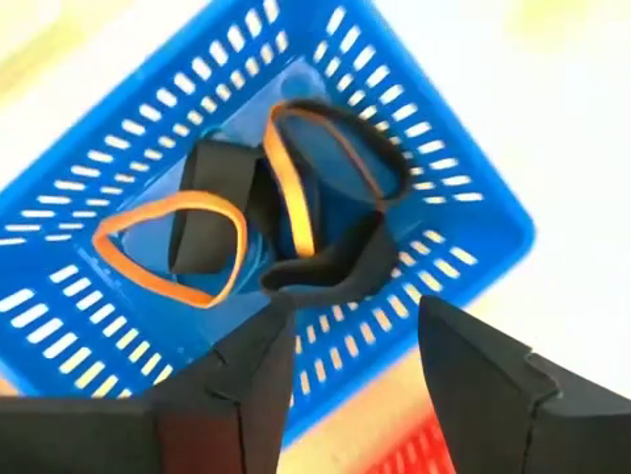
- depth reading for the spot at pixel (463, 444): 80mm
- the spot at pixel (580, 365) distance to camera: 197mm
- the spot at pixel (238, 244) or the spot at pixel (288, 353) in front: The spot at pixel (288, 353)
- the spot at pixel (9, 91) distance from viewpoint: 167mm
